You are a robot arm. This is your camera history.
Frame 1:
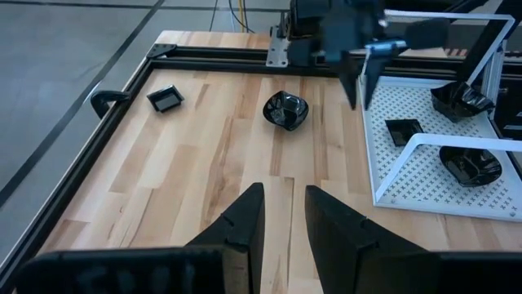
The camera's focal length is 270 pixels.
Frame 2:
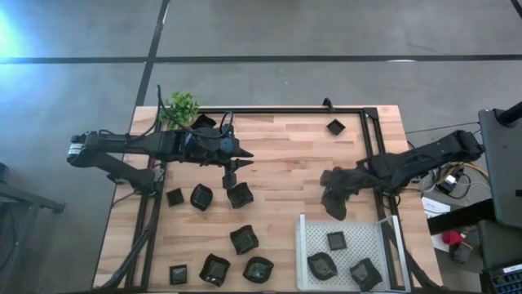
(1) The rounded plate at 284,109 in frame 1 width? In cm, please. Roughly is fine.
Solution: 8 cm.
